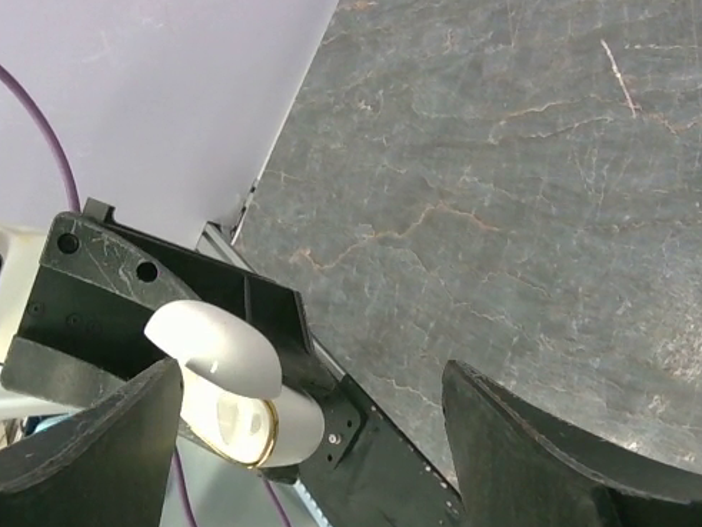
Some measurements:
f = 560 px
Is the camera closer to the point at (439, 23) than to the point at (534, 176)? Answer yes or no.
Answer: No
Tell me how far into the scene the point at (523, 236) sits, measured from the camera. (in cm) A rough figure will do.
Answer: The camera is 43cm from the point at (523, 236).
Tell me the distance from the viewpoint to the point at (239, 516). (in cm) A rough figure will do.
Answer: It's roughly 60cm from the lens.
